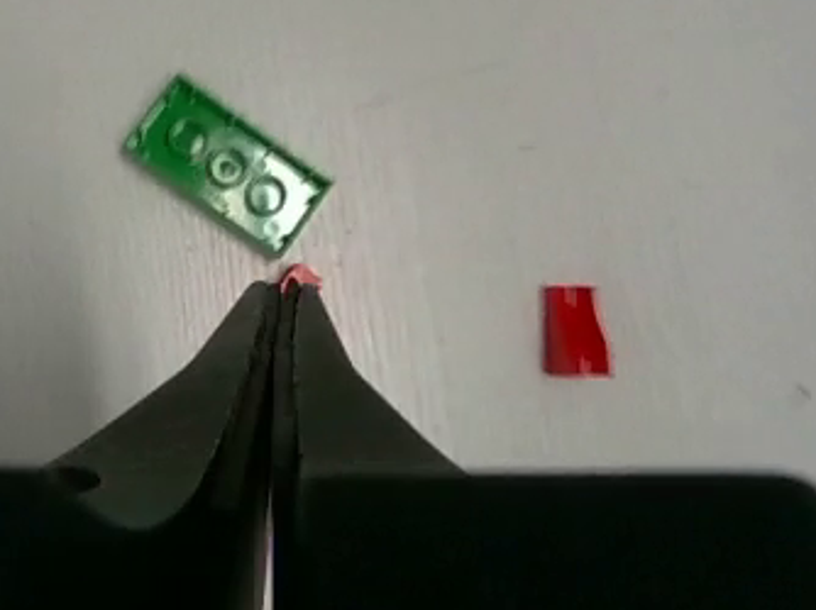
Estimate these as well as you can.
<question>Next: overall length of the green brick located at (216, 159).</question>
<answer>I'd say 0.064 m.</answer>
<question>Quick check: width of the green brick located at (216, 159)?</question>
<answer>Looks like 0.031 m.</answer>
<question>The tiny red brick located at (575, 333) and the green brick located at (216, 159): distance?</question>
<answer>I get 0.139 m.</answer>
